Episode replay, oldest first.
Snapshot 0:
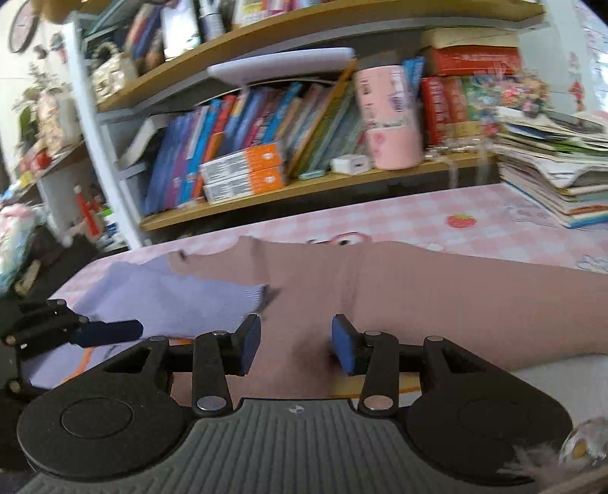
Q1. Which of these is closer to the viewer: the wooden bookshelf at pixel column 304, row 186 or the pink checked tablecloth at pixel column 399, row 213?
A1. The pink checked tablecloth.

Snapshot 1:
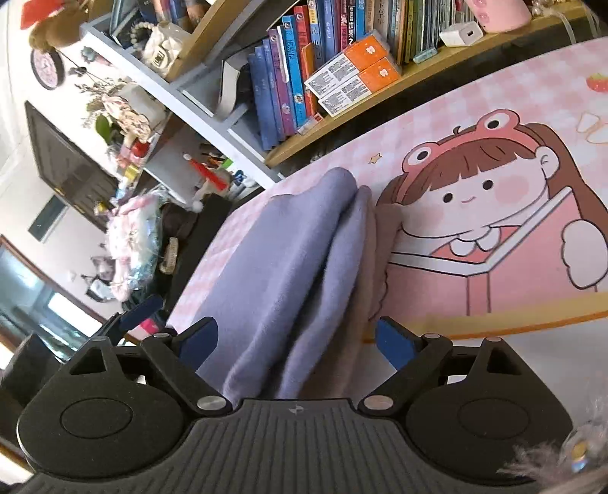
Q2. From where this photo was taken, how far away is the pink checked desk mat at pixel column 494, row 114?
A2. Roughly 8.2 inches.

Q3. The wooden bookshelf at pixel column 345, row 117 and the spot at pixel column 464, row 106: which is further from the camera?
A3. The wooden bookshelf at pixel column 345, row 117.

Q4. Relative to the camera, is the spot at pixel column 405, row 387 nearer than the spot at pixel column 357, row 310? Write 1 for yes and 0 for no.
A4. 1

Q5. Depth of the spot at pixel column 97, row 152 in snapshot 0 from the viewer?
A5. Roughly 18.2 inches.

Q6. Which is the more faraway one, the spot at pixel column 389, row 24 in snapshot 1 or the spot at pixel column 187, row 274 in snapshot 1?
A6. The spot at pixel column 187, row 274 in snapshot 1.

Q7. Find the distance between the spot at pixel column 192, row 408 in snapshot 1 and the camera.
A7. Roughly 2.1 inches.

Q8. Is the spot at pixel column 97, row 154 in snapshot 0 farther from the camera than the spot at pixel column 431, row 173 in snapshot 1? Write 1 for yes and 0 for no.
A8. 1

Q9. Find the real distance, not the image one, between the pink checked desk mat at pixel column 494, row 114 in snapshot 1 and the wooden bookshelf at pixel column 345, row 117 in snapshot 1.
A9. Roughly 10.3 inches.

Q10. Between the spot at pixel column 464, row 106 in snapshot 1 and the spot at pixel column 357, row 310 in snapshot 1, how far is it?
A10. Roughly 10.6 inches.

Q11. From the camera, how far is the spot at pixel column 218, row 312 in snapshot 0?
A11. Roughly 9.9 inches.

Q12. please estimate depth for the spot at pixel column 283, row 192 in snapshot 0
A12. Roughly 18.6 inches.

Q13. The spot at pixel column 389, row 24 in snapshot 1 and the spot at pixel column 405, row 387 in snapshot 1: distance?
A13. Roughly 18.7 inches.

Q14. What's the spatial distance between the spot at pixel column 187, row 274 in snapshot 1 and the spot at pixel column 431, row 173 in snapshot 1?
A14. Roughly 23.2 inches.

